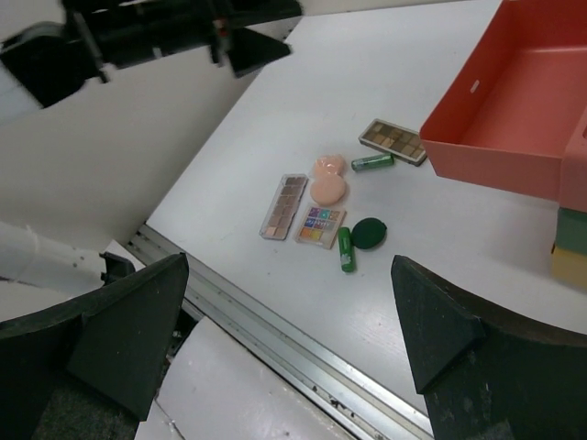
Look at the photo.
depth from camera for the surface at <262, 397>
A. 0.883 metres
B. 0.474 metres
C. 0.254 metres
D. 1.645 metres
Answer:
B
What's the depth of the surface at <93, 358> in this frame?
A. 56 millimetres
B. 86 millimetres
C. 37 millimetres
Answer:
B
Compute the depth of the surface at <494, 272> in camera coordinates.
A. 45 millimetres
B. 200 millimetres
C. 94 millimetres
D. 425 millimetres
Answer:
D
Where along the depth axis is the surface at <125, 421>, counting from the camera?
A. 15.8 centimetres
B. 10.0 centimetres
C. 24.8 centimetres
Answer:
B
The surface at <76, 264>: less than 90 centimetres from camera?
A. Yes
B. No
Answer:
A
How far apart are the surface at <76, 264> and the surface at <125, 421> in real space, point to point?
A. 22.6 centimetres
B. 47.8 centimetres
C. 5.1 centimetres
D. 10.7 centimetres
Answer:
B
